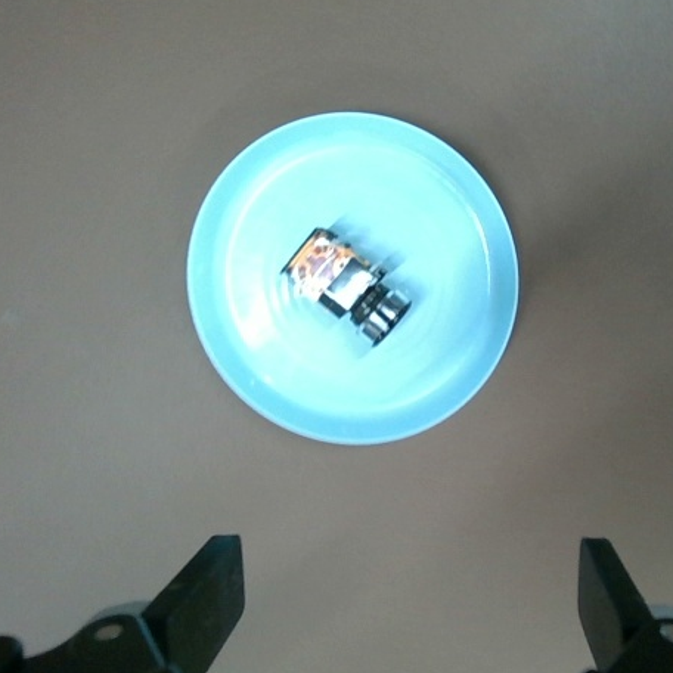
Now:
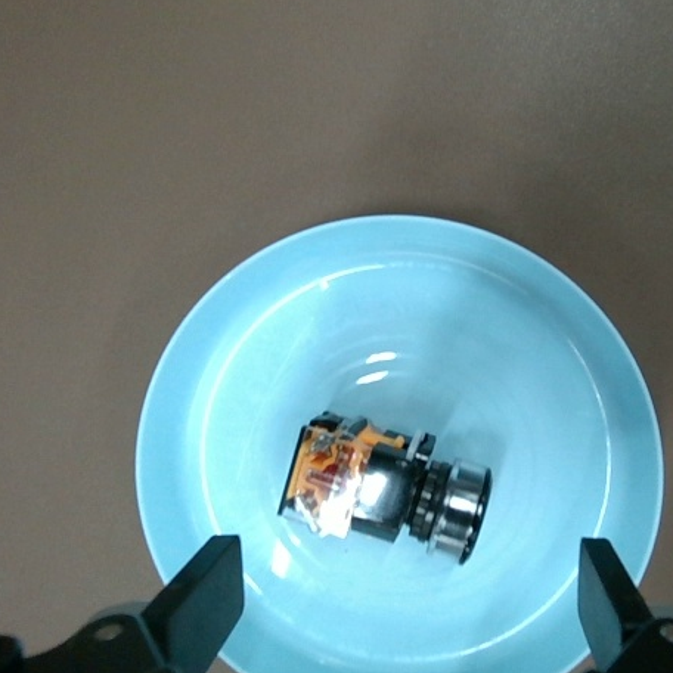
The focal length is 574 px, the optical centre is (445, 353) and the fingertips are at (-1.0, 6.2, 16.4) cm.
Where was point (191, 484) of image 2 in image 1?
[226, 238]
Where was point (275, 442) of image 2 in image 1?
[289, 233]
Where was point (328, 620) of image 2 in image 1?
[276, 357]
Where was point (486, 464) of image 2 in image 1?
[410, 297]
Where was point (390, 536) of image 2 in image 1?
[339, 314]
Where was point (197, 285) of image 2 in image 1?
[274, 116]
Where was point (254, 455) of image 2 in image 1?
[273, 235]
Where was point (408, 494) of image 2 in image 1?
[360, 293]
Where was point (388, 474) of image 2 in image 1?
[356, 275]
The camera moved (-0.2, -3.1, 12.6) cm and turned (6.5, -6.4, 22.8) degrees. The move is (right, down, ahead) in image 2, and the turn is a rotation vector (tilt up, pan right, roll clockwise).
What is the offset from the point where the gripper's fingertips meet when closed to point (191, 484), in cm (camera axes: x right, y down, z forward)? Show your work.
Same point in image 1: (226, 238)
Lens distortion: small
Corrected for the turn = (226, 238) rotated by (-6.5, 6.4, -22.8) degrees = (283, 383)
Parallax in y = 383 − 484 = -101 px
Pixels from centre = 383 − 353 = 30 px
Depth = (focal length × move down − pixels from centre × move ahead) ÷ parallax = (574 × (-3.1) − 30 × 12.6) ÷ (-101) = (-1779.4 − 378) ÷ (-101) = -2157.4 ÷ (-101) = 21.4 cm
Right of the camera ≈ -9.6 cm
Down from the camera ≈ 5.0 cm
From the fingertips = (right, down, depth) − fingertips = (-9.6, 5.0, 21.4) − (-1.0, 6.2, 16.4) = (-8.6, -1.2, 5.0) cm
Would closing now pinch that exact spot? no
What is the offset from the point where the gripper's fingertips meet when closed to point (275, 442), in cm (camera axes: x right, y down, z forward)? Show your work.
Same point in image 1: (289, 233)
Lens distortion: small
Corrected for the turn = (289, 233) rotated by (-6.5, 6.4, -22.8) degrees = (336, 355)
Parallax in y = 355 − 442 = -87 px
Pixels from centre = 355 − 353 = 2 px
Depth = (focal length × move down − pixels from centre × move ahead) ÷ parallax = (574 × (-3.1) − 2 × 12.6) ÷ (-87) = (-1779.4 − 25.2) ÷ (-87) = -1804.6 ÷ (-87) = 20.7 cm
Right of the camera = (x − centre x) × depth ÷ focal length = (275 − 445) × 20.7 ÷ 574 = -6.1 cm
Down from the camera = (y − centre y) × depth ÷ focal length = (442 − 353) × 20.7 ÷ 574 = 3.2 cm
From the fingertips = (right, down, depth) − fingertips = (-6.1, 3.2, 20.7) − (-1.0, 6.2, 16.4) = (-5.1, -3.0, 4.3) cm
Would closing now pinch that exact spot? no
